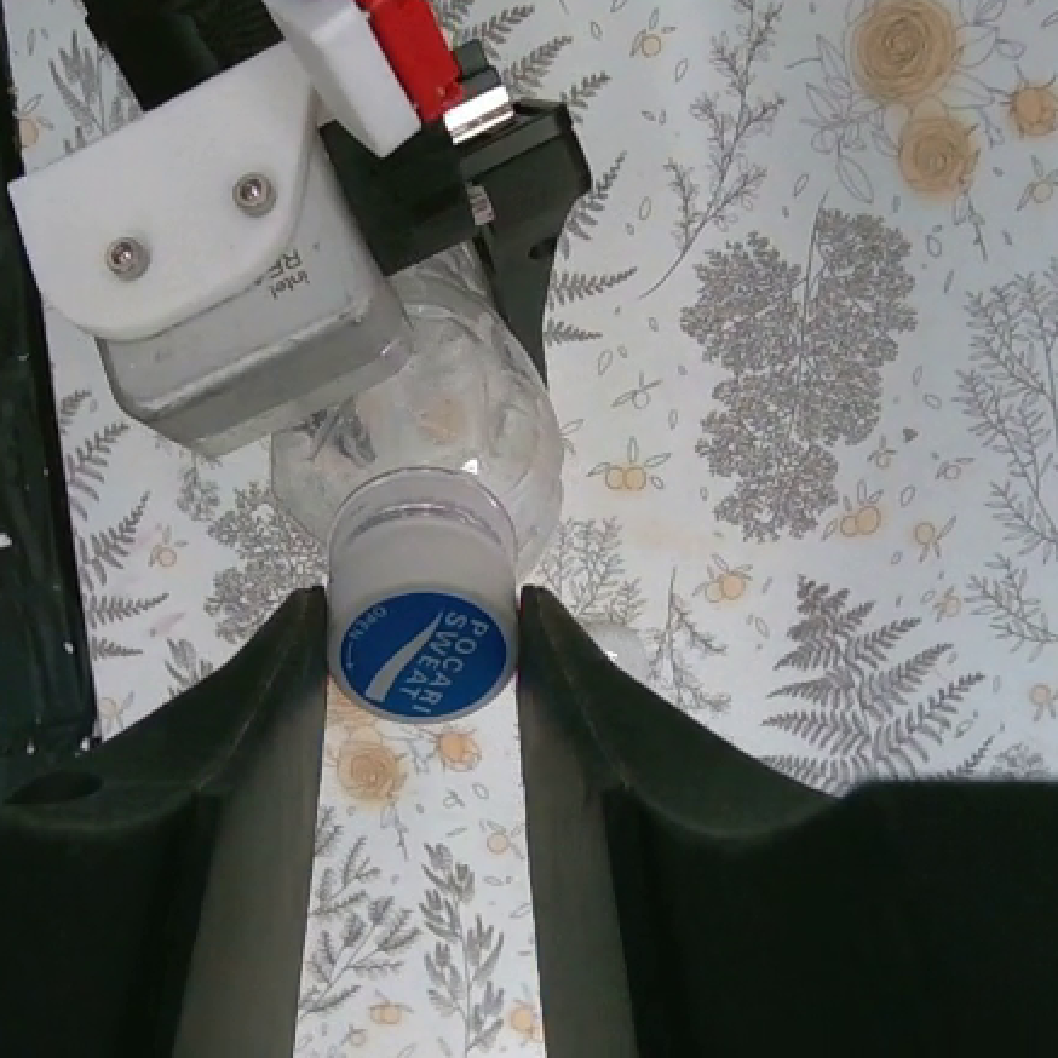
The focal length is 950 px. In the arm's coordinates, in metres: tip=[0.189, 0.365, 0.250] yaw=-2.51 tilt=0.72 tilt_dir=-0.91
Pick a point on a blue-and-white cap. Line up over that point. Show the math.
Blue-and-white cap: at (422, 650)
Where the gripper would land: (425, 609)
Offset right in the image ≈ -0.001 m
Offset up in the image ≈ -0.003 m
Image right, in the arm's axes = (cos(yaw), sin(yaw)) = (cos(-2.51), sin(-2.51)) = (-0.807, -0.590)
Image up, in the arm's axes = (-sin(yaw), cos(yaw)) = (0.590, -0.807)
Move = offset right × image right + offset up × image up = -0.001 × (-0.807, -0.590) + (-0.003) × (0.590, -0.807) = (-0.001, 0.003) m
Target = tip + move = (0.189, 0.365) + (-0.001, 0.003) = (0.188, 0.368) m
Distance to move = √((-0.001)² + 0.003²) = 0.003 m
Lined up already (within 0.02 m)? 0.003 < 0.02, so yes
